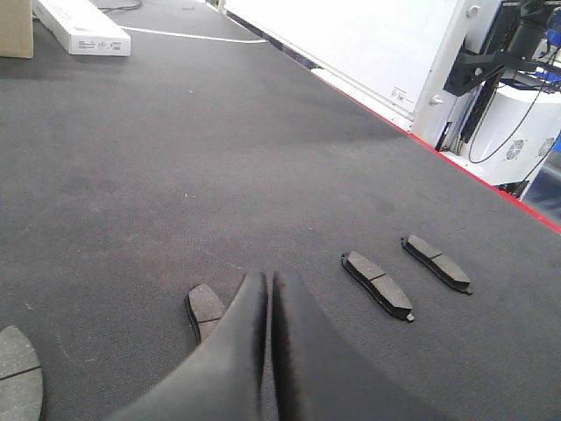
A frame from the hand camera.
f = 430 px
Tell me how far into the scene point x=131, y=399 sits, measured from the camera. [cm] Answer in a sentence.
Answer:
The range from the camera to point x=131, y=399 is 34.2cm.
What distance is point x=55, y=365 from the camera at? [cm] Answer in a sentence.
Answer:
In camera coordinates, point x=55, y=365 has a depth of 35.2cm.
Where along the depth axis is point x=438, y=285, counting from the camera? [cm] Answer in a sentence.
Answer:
The camera's distance to point x=438, y=285 comes out to 55.5cm.
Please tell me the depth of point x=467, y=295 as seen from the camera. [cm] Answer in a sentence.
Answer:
Point x=467, y=295 sits 55.2cm from the camera.
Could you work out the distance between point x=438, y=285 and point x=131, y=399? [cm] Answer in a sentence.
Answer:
distance from point x=438, y=285 to point x=131, y=399 is roughly 39.1cm
